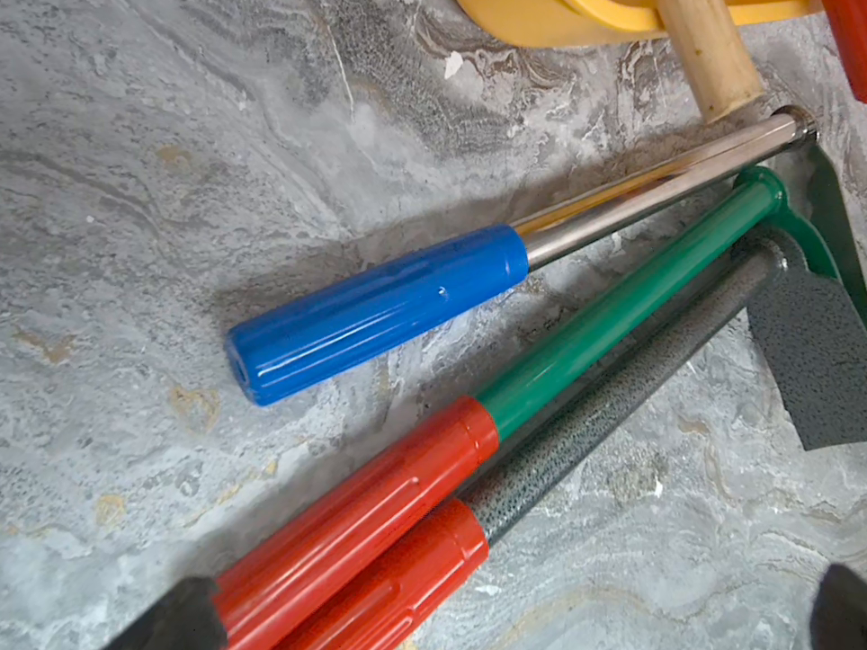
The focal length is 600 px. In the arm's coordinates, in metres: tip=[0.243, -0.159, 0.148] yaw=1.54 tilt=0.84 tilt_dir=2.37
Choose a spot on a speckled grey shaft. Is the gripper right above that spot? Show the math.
Speckled grey shaft: pixel (502, 496)
Where the gripper would land: (267, 451)
Gap right in the image ~ 0.080 m
Gap up in the image ~ -0.022 m
Image right, in the arm's axes = (cos(yaw), sin(yaw)) = (cos(1.54), sin(1.54)) = (0.031, 1.000)
Image up, in the arm's axes = (-sin(yaw), cos(yaw)) = (-1.000, 0.031)
Move = gap right * image right + gap up * image up = 0.080 * (0.031, 1.000) + (-0.022) * (-1.000, 0.031) = (0.024, 0.079) m
Goal = tip + move = (0.243, -0.159) + (0.024, 0.079) = (0.267, -0.080) m
Distance to move = sqrt(0.024**2 + 0.079**2) = 0.083 m
Lined up (within 0.02 m)? 0.083 >= 0.02, so no
